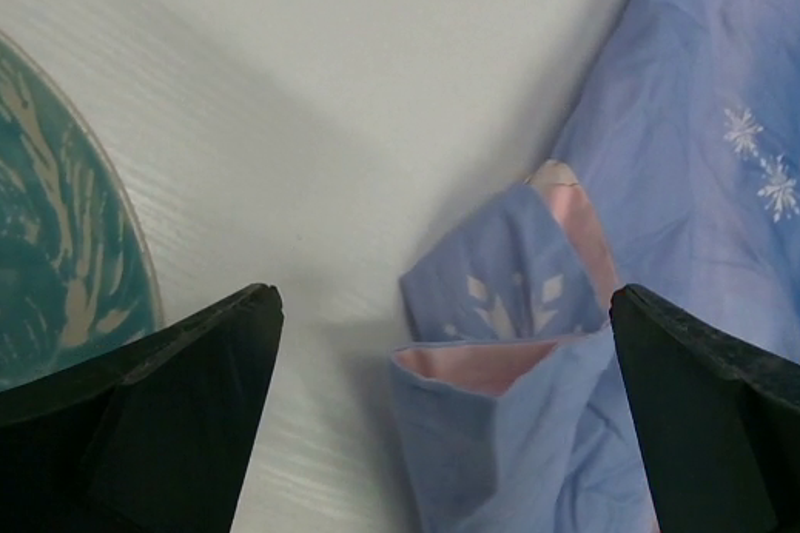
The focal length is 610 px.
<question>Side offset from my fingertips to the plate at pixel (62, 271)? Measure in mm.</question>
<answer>left by 95 mm</answer>
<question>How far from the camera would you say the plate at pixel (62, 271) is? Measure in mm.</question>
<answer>147 mm</answer>
